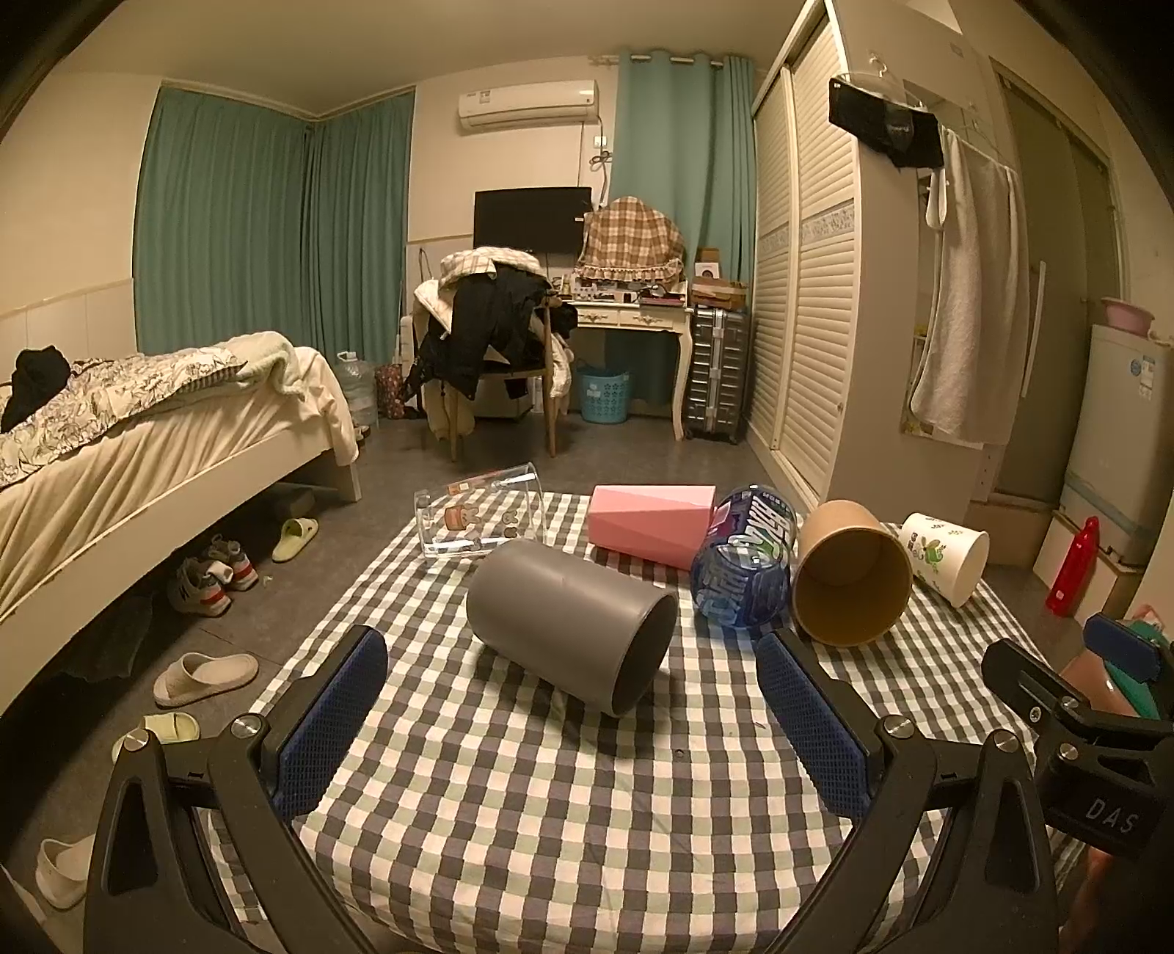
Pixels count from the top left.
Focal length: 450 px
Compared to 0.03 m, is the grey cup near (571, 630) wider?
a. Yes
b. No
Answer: a
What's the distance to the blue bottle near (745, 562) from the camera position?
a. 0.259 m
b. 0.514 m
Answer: a
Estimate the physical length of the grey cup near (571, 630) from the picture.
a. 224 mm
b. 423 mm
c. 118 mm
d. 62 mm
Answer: c
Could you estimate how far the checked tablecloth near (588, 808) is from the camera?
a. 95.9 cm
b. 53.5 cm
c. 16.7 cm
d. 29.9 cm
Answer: c
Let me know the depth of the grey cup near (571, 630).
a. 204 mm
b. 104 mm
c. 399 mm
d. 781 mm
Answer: a
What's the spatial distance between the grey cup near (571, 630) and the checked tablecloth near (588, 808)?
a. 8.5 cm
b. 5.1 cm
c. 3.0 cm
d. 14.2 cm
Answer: a
